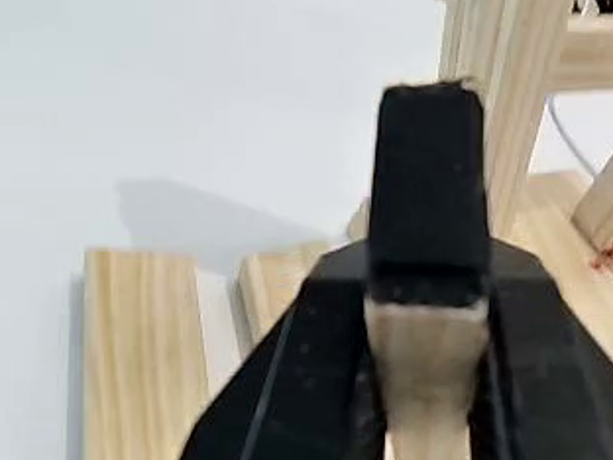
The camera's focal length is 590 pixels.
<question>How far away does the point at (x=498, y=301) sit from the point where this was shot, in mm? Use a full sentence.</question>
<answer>In camera coordinates, the point at (x=498, y=301) has a depth of 71 millimetres.</answer>
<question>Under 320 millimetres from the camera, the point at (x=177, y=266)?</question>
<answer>yes</answer>
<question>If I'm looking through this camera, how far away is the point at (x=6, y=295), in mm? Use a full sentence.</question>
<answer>The image puts the point at (x=6, y=295) at a depth of 249 millimetres.</answer>
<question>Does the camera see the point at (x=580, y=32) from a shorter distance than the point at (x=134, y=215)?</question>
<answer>yes</answer>
